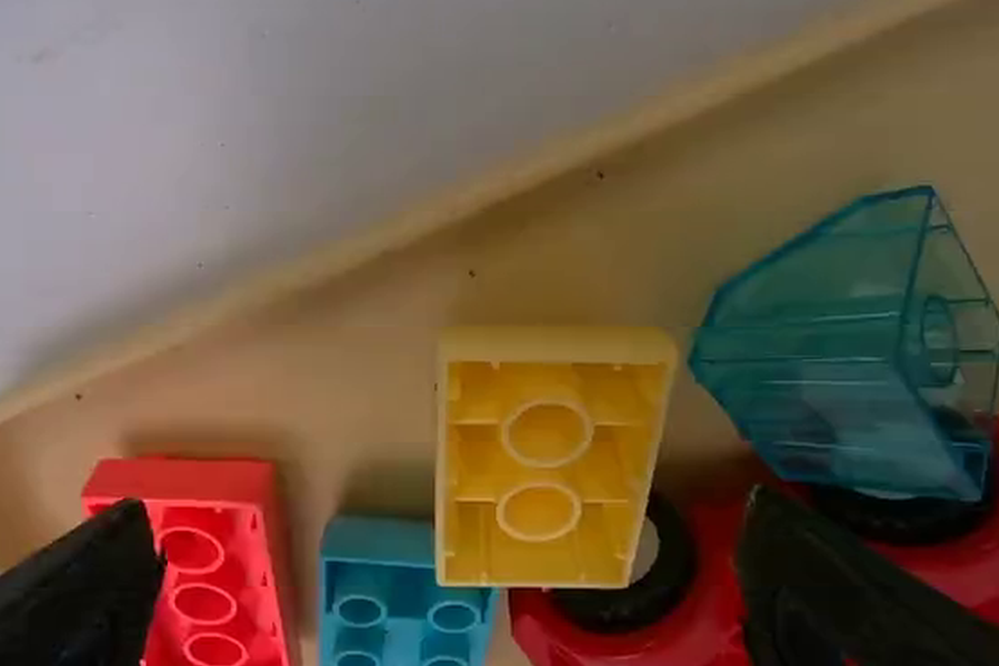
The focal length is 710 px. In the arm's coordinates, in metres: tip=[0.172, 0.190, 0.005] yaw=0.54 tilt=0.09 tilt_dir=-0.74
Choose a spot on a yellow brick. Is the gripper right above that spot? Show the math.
Yellow brick: pixel (554, 459)
Going straight down, the gripper lands at: (444, 465)
Error right in the picture ≈ 0.017 m
Error up in the picture ≈ 0.001 m
Picture right, in the arm's axes = (cos(yaw), sin(yaw)) = (cos(0.54), sin(0.54)) = (0.858, 0.514)
Picture up, in the arm's axes = (-sin(yaw), cos(yaw)) = (-0.514, 0.858)
Move = error right × picture right + error up × picture up = 0.017 × (0.858, 0.514) + 0.001 × (-0.514, 0.858) = (0.014, 0.010) m
Target = tip + move = (0.172, 0.190) + (0.014, 0.010) = (0.186, 0.200) m
Distance to move = √(0.014² + 0.010²) = 0.017 m
Lined up (within 0.02 m)? 0.017 < 0.02, so yes
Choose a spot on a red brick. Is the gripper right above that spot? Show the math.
Red brick: pixel (213, 576)
Going straight down, the gripper lands at: (444, 465)
Error right in the picture ≈ -0.045 m
Error up in the picture ≈ -0.042 m
Picture right, in the arm's axes = (cos(yaw), sin(yaw)) = (cos(0.54), sin(0.54)) = (0.858, 0.514)
Picture up, in the arm's axes = (-sin(yaw), cos(yaw)) = (-0.514, 0.858)
Move = error right × picture right + error up × picture up = -0.045 × (0.858, 0.514) + (-0.042) × (-0.514, 0.858) = (-0.017, -0.059) m
Target = tip + move = (0.172, 0.190) + (-0.017, -0.059) = (0.155, 0.131) m
Distance to move = √((-0.017)² + (-0.059)²) = 0.061 m
Lined up (within 0.02 m)? 0.061 ≥ 0.02, so no
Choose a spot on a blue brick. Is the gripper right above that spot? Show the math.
Blue brick: pixel (401, 614)
Going straight down, the gripper lands at: (444, 465)
Error right in the picture ≈ -0.008 m
Error up in the picture ≈ -0.041 m
Picture right, in the arm's axes = (cos(yaw), sin(yaw)) = (cos(0.54), sin(0.54)) = (0.858, 0.514)
Picture up, in the arm's axes = (-sin(yaw), cos(yaw)) = (-0.514, 0.858)
Move = error right × picture right + error up × picture up = -0.008 × (0.858, 0.514) + (-0.041) × (-0.514, 0.858) = (0.014, -0.039) m
Target = tip + move = (0.172, 0.190) + (0.014, -0.039) = (0.186, 0.151) m
Distance to move = √(0.014² + (-0.039)²) = 0.041 m
Lined up (within 0.02 m)? 0.041 ≥ 0.02, so no
